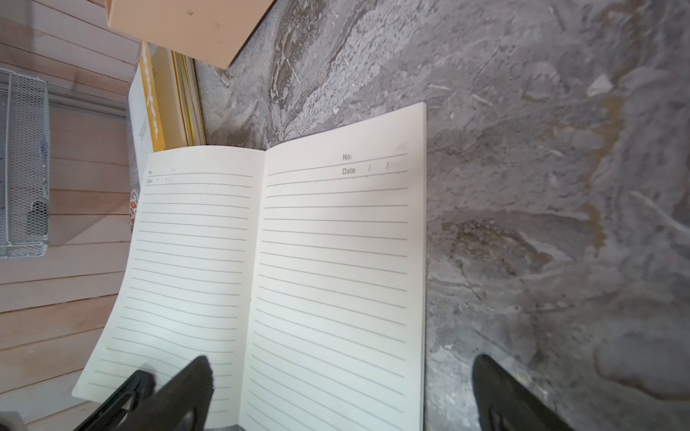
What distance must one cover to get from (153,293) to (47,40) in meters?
0.66

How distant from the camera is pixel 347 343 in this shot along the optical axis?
16.6cm

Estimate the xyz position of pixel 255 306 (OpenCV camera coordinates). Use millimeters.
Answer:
(-80, 76, 239)

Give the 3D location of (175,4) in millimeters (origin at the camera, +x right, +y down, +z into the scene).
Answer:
(-126, -147, 202)

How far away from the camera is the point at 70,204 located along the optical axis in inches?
23.61

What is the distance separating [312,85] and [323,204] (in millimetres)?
79

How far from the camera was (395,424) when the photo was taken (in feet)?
0.47

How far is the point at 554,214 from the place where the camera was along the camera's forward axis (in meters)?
0.10

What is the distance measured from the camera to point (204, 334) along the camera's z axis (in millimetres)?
218

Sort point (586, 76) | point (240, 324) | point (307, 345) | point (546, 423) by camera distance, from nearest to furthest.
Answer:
point (546, 423) → point (586, 76) → point (307, 345) → point (240, 324)

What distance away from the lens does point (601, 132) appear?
0.296ft

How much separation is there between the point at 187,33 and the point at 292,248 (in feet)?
0.62

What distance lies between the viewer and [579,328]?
0.305ft

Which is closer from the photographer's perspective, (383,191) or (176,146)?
(383,191)

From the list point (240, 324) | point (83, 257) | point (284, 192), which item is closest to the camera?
point (284, 192)

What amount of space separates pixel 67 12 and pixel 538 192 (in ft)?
2.61

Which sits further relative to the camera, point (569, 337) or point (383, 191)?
point (383, 191)

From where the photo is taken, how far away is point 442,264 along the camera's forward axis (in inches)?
4.96

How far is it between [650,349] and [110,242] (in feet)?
2.79

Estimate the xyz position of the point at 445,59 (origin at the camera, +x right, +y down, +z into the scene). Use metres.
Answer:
(0.047, -0.068, 0.126)

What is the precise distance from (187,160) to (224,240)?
0.07 metres

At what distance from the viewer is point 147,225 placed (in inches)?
9.62
